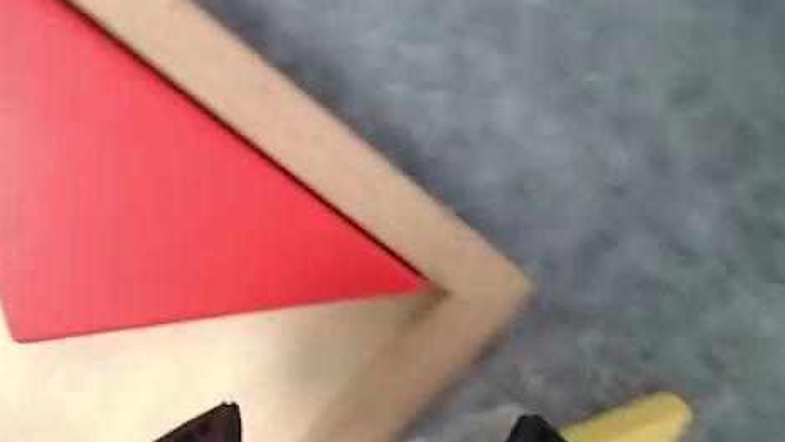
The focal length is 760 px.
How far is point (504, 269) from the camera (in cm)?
12.4
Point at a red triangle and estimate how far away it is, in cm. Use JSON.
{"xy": [130, 213], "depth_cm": 11.8}
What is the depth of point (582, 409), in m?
0.144
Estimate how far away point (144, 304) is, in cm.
12.3
